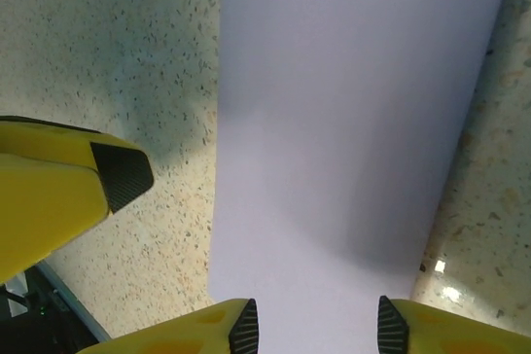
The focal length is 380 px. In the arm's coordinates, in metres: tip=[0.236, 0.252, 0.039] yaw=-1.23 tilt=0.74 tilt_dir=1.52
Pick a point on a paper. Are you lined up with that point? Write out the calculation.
Paper: at (355, 38)
Going straight down, the gripper lands at: (382, 274)
Error right in the picture: about -0.010 m
Error up in the picture: about 0.068 m
Picture right, in the arm's axes = (cos(yaw), sin(yaw)) = (cos(-1.23), sin(-1.23)) = (0.334, -0.942)
Picture up, in the arm's axes = (-sin(yaw), cos(yaw)) = (0.942, 0.334)
Move = error right * picture right + error up * picture up = -0.010 * (0.334, -0.942) + 0.068 * (0.942, 0.334) = (0.061, 0.032) m
Target = tip + move = (0.236, 0.252) + (0.061, 0.032) = (0.297, 0.284) m
Length of the move = sqrt(0.061^2 + 0.032^2) = 0.069 m
Lined up (within 0.02 m)? 0.069 >= 0.02, so no
